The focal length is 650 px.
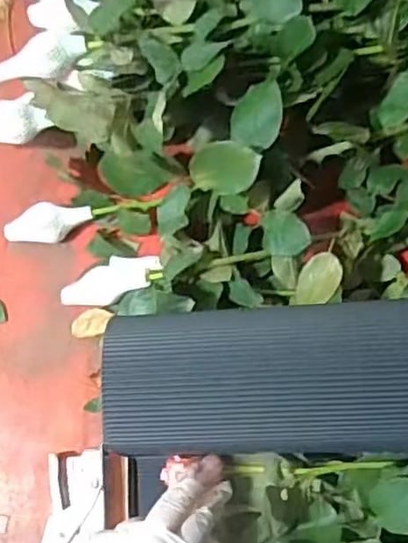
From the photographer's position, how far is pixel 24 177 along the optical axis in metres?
0.630

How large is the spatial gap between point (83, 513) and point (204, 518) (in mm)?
144

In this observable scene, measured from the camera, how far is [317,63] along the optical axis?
54.6 centimetres

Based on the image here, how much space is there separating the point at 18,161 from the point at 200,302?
22.5 centimetres

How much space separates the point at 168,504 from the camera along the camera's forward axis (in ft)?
1.396

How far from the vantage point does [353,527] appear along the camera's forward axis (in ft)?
1.548

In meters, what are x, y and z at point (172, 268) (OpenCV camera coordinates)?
(-0.028, -0.001, 0.558)

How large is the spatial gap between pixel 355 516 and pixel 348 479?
0.028 m

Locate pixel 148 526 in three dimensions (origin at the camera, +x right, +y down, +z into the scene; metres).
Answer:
(-0.037, 0.172, 0.417)

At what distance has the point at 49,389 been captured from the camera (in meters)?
0.582

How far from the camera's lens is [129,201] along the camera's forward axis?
0.611 meters

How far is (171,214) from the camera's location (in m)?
0.563

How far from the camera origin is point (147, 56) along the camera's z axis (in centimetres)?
55.0

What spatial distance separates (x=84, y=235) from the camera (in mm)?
613

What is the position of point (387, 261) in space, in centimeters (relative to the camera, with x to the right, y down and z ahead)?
(16.0, -0.5, 59.7)
